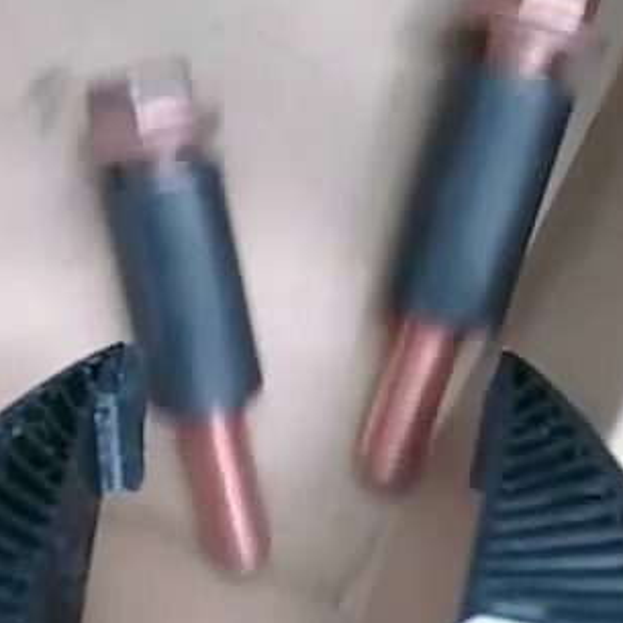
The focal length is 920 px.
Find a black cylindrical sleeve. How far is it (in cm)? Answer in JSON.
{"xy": [166, 211], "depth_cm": 13.8}
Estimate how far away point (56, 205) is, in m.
0.15
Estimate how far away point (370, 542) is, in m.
0.16
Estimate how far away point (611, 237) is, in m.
0.14
